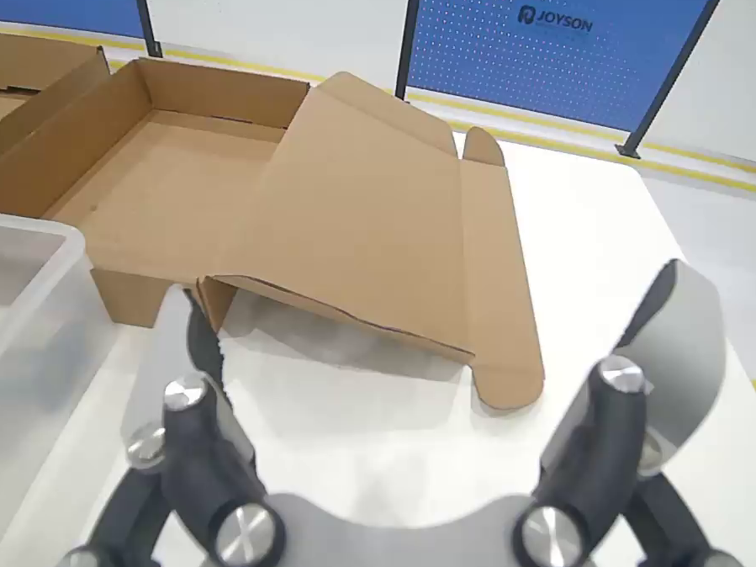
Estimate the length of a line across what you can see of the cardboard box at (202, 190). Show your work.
True span: about 48.1 cm
Edge pixels: (14, 147), (522, 263)
Span in the image = sqrt((522 - 14)^2 + (263 - 147)^2) = 521 px
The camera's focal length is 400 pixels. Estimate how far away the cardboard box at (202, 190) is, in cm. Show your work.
Depth = focal length * true span / span in the image = 400 * 48.1 / 521 = 36.9 cm
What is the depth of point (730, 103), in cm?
221.7
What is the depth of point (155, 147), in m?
0.45
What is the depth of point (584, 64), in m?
2.20
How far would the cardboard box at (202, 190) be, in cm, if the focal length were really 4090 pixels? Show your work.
Depth = focal length * true span / span in the image = 4090 * 48.1 / 521 = 377.6 cm
